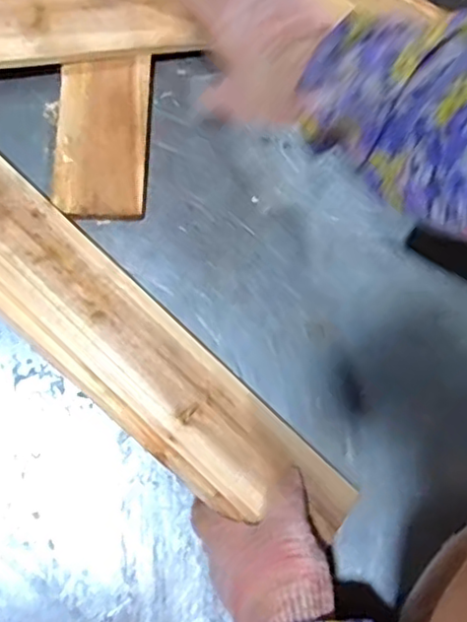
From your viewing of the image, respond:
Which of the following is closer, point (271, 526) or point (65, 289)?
point (271, 526)

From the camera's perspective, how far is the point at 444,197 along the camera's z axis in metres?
0.412

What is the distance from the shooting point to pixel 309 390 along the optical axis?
0.579 metres

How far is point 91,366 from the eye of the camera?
50.5 cm

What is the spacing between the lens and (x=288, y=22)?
1.677 feet

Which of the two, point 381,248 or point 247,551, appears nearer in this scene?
point 247,551

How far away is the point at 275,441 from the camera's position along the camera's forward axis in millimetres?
532

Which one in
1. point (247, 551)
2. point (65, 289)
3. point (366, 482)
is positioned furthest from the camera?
point (366, 482)

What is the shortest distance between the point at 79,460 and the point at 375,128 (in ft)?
1.141

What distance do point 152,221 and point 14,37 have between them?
19.7 cm

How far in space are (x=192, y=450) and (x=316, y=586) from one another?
5.06 inches

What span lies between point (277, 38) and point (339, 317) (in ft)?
0.790

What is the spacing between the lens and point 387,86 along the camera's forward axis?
1.416 ft

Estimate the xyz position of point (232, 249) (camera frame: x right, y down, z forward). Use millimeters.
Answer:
(-2, -55, 597)

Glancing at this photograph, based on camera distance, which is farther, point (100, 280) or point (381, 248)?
point (381, 248)

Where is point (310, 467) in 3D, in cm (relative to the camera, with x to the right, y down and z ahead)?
(6.1, 12.4, 53.4)

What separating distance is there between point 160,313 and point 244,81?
0.201 metres

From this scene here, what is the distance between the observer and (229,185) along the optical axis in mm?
608

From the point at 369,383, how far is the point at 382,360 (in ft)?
0.079

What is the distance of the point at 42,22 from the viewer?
571 millimetres

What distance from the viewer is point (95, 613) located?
0.530 meters

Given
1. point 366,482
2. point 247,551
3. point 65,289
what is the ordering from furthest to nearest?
point 366,482 → point 65,289 → point 247,551

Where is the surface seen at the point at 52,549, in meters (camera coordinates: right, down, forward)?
(-0.146, 0.192, 0.535)
